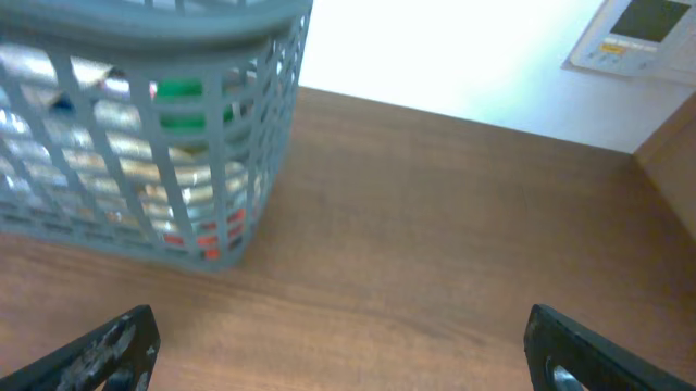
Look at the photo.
**Tell me how far into the scene the spot at pixel column 26, row 343 sits, measured from the camera.**
Looks like 29.3 cm.

**Between the spot at pixel column 463, row 318 and the spot at pixel column 152, row 168, how far is it?**
Best guess: 33.0 cm.

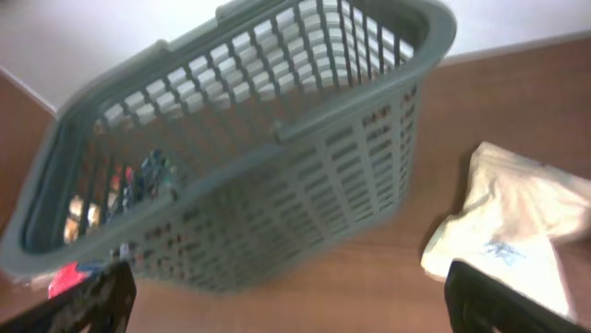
**Tell me how far into the scene the spot at pixel column 289, row 85 sits, measured from the camera.**
Looks like 52.7 cm.

**Between the spot at pixel column 289, row 85 and the spot at pixel column 298, row 173, how far is it?**
Best guess: 30.3 cm.

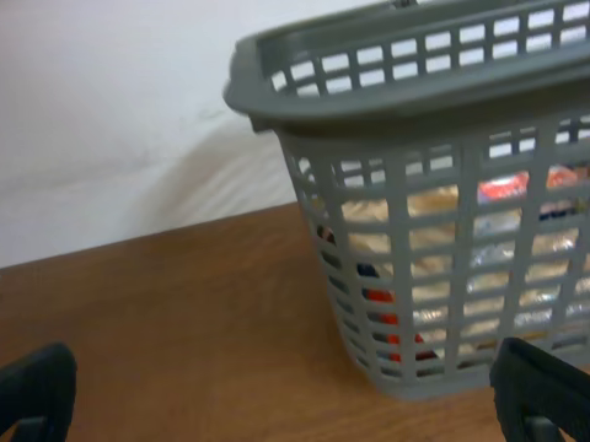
**Tell me how far into the scene the spot at pixel column 481, row 337 sits, measured from the camera.**
Looks like 27.1 cm.

**Between the spot at pixel column 543, row 197 and the spot at pixel column 62, row 189, how far is it?**
Best guess: 63.3 cm.

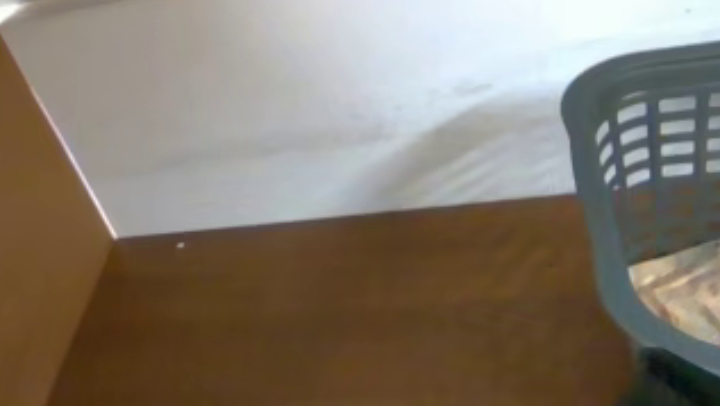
**Tell me how far into the scene the spot at pixel column 237, row 402 sits, measured from the camera.**
Looks like 79.6 cm.

**Between the spot at pixel column 714, row 110 and the spot at pixel column 237, row 402, how far is it?**
Best guess: 53.3 cm.

